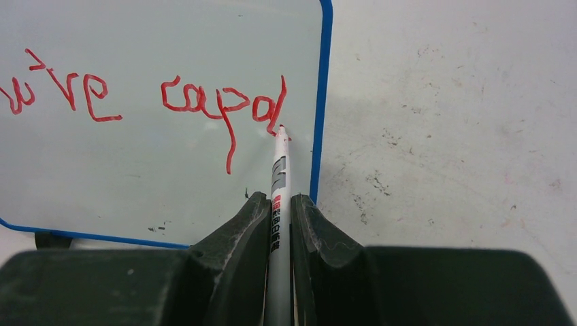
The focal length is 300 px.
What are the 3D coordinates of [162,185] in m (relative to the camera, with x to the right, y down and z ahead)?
(-0.100, 0.019, 0.237)

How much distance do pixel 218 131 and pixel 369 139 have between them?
0.18 metres

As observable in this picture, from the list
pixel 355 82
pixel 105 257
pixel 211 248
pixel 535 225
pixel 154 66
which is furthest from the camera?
pixel 355 82

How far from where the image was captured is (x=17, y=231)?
30.2 cm

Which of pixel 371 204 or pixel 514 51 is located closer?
pixel 371 204

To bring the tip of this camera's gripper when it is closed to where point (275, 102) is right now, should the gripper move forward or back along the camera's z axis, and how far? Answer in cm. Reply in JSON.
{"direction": "forward", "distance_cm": 4.9}

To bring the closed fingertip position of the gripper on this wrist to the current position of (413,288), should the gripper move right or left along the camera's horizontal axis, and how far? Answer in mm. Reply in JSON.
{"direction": "right", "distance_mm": 16}

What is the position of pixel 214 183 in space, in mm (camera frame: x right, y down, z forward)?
(-56, 17, 233)

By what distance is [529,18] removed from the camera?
390 millimetres

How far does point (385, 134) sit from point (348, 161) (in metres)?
0.05

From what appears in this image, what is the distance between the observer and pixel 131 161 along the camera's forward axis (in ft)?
0.75

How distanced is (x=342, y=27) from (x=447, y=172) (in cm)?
23.2

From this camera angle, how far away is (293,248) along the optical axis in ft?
0.38

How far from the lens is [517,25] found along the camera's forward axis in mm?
386

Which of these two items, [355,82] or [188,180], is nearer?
[188,180]

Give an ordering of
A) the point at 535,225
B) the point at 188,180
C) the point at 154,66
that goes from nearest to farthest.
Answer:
the point at 154,66
the point at 188,180
the point at 535,225

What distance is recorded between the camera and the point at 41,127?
0.22 m

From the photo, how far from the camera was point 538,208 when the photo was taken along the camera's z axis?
0.29 meters

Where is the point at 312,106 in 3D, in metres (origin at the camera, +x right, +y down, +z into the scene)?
(0.018, -0.038, 0.197)

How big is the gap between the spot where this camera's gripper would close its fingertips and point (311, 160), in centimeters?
7.0

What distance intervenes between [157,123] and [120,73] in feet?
0.13

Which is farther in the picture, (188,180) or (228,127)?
(188,180)

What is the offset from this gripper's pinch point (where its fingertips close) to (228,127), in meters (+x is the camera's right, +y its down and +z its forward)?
(-0.038, -0.043, 0.061)

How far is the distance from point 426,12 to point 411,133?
197 millimetres

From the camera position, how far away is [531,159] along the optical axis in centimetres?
30.8

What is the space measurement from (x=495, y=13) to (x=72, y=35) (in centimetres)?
48.7

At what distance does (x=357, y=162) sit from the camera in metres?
0.32
